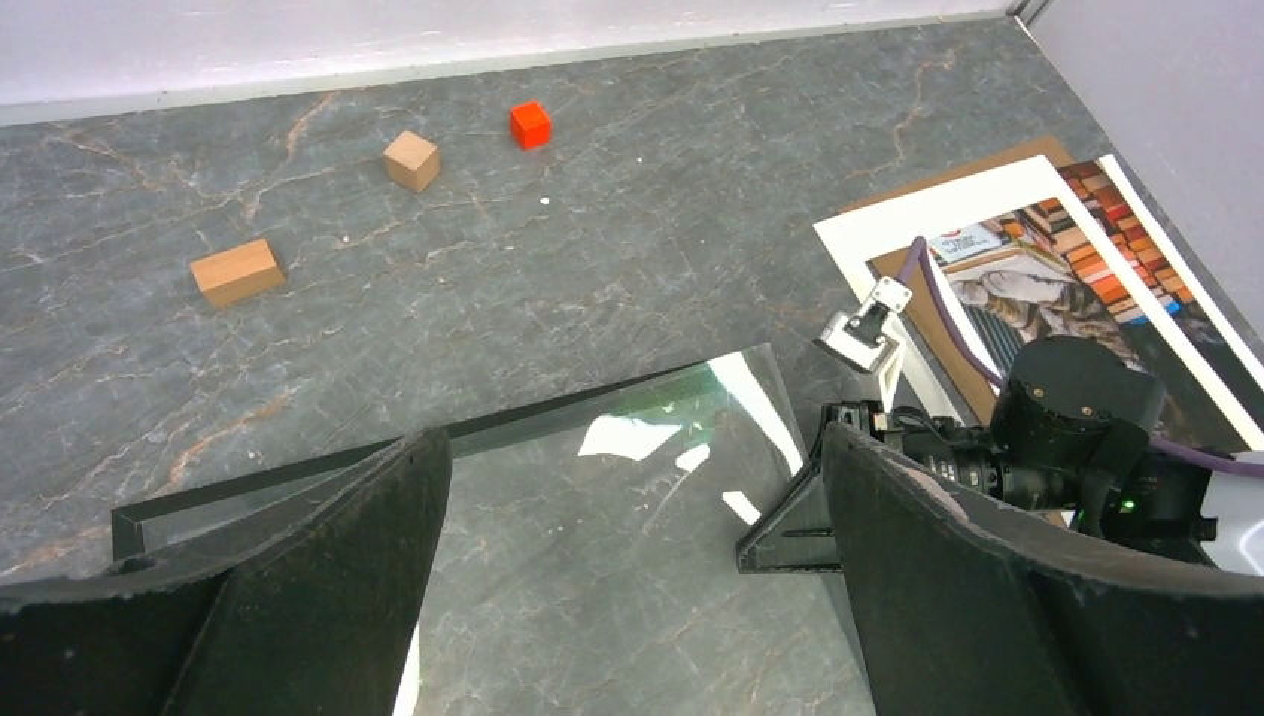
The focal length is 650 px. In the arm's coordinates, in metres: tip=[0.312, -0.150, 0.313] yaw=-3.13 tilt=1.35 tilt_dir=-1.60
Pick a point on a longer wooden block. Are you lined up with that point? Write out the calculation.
Longer wooden block: pixel (239, 272)
Going straight down, the gripper lands at: (559, 596)
Offset right in the image ≈ -0.230 m
Offset up in the image ≈ 0.201 m
Image right, in the arm's axes = (cos(yaw), sin(yaw)) = (cos(-3.13), sin(-3.13)) = (-1.000, -0.012)
Image up, in the arm's axes = (-sin(yaw), cos(yaw)) = (0.012, -1.000)
Move = offset right × image right + offset up × image up = -0.230 × (-1.000, -0.012) + 0.201 × (0.012, -1.000) = (0.232, -0.198) m
New position = tip + move = (0.312, -0.150) + (0.232, -0.198) = (0.544, -0.348) m
Distance to move = √(0.232² + (-0.198)²) = 0.305 m
Lined up (within 0.02 m)? 0.305 ≥ 0.02, so no
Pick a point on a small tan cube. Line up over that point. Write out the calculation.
Small tan cube: pixel (410, 155)
Going straight down, the gripper lands at: (559, 596)
Offset right in the image ≈ -0.132 m
Offset up in the image ≈ 0.313 m
Image right, in the arm's axes = (cos(yaw), sin(yaw)) = (cos(-3.13), sin(-3.13)) = (-1.000, -0.012)
Image up, in the arm's axes = (-sin(yaw), cos(yaw)) = (0.012, -1.000)
Move = offset right × image right + offset up × image up = -0.132 × (-1.000, -0.012) + 0.313 × (0.012, -1.000) = (0.136, -0.311) m
New position = tip + move = (0.312, -0.150) + (0.136, -0.311) = (0.448, -0.461) m
Distance to move = √(0.136² + (-0.311)²) = 0.339 m
Lined up already (within 0.02 m)? 0.339 ≥ 0.02, so no
